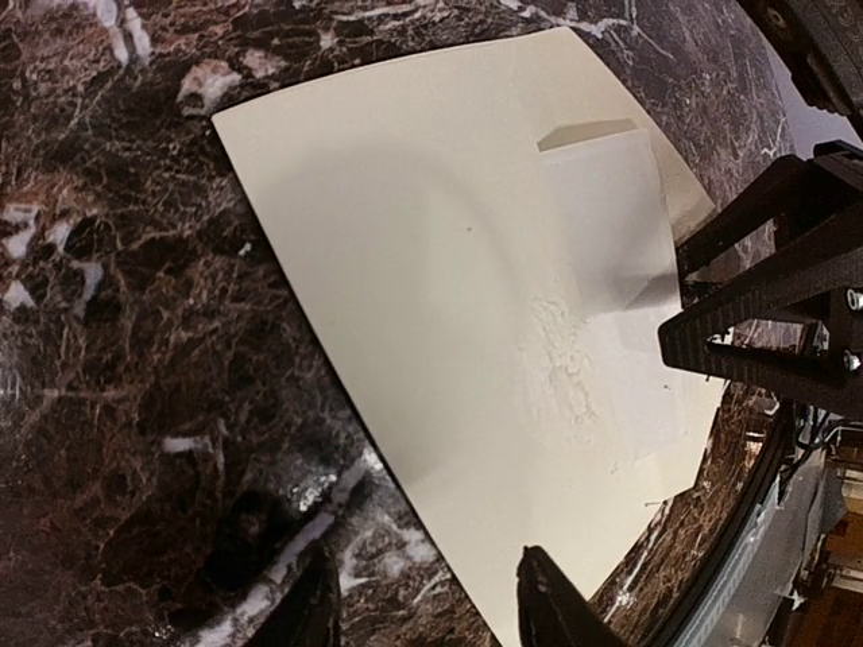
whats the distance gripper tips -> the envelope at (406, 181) about 96mm
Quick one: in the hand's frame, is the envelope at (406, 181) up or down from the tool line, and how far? up by 74mm
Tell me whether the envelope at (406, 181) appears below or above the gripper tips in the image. above
